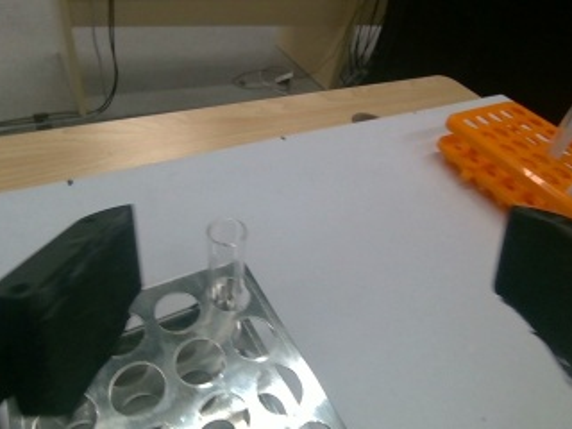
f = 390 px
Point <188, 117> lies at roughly 0.43 meters from the camera.
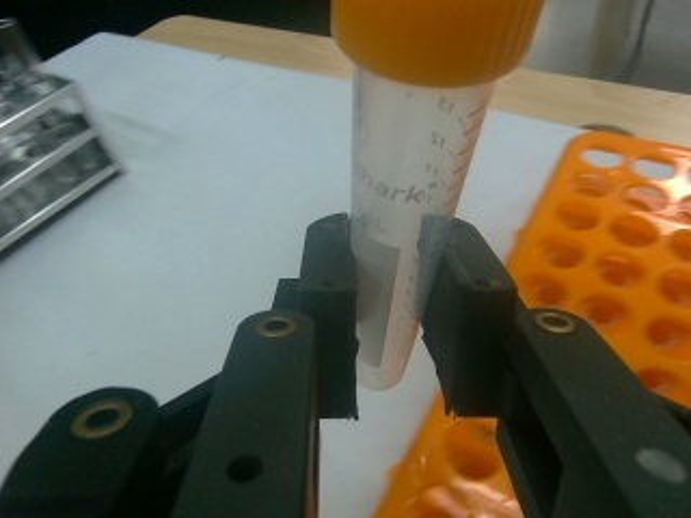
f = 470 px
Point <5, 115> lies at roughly 0.28 meters from the camera.
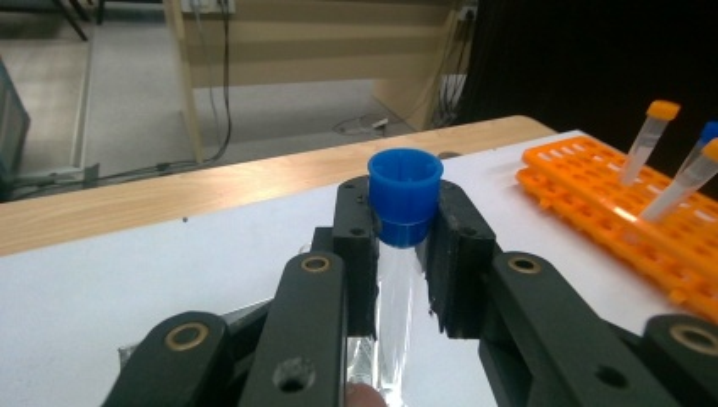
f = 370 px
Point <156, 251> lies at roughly 0.29 meters from the camera.
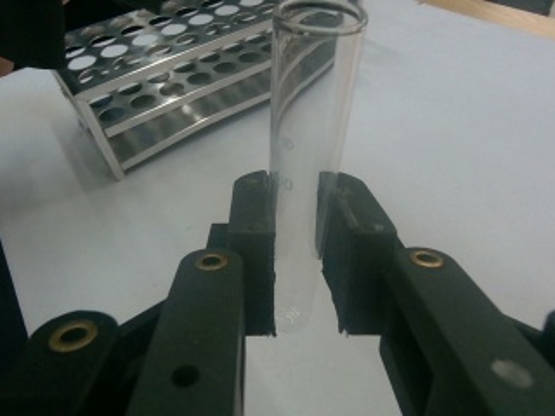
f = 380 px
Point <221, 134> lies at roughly 0.31 meters from the camera.
